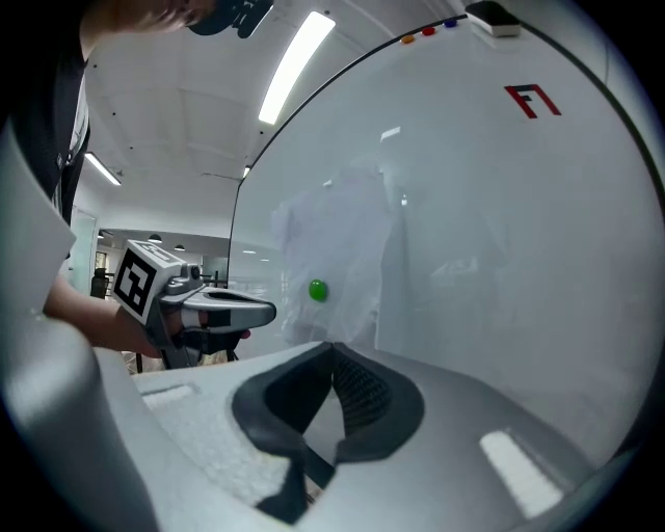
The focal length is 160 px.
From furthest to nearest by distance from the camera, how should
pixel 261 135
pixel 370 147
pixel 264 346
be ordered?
pixel 261 135, pixel 264 346, pixel 370 147

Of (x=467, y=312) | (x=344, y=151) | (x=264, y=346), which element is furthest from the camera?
(x=264, y=346)

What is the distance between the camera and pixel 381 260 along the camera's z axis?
0.499 feet

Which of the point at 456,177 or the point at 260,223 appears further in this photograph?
the point at 260,223

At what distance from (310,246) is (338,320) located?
4.57 inches

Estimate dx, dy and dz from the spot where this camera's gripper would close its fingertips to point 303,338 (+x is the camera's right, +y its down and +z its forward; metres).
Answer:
(-0.040, 0.066, 0.131)

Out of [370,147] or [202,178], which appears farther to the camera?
[202,178]

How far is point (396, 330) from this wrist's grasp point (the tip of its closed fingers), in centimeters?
7.8

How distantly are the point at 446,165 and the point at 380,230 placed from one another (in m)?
0.096

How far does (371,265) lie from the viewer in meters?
0.160

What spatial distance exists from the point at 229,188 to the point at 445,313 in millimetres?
4775

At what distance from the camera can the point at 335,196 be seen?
199 millimetres

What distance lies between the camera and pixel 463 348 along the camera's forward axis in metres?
0.100

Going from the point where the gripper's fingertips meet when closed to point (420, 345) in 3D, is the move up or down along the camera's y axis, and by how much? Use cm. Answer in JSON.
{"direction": "down", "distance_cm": 2.3}

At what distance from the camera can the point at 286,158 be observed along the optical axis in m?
0.369

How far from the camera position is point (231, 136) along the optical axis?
2.137 metres

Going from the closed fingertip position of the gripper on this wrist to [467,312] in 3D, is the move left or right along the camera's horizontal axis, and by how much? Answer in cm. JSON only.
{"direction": "right", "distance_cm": 11.8}

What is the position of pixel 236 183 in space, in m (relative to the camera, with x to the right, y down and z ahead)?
(-2.533, -2.127, 3.458)

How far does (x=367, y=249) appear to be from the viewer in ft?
0.546

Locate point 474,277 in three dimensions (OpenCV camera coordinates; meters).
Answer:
(0.116, 0.011, 0.103)

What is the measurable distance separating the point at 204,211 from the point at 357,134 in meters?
4.702

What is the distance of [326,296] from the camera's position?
0.211 metres

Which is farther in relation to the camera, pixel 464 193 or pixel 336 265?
pixel 336 265

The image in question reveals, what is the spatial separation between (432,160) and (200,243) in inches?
206.53

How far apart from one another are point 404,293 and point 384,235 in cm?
6.1

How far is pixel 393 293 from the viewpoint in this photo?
0.472 ft

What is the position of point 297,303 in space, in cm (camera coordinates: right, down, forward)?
(-6.0, 6.7, 25.8)
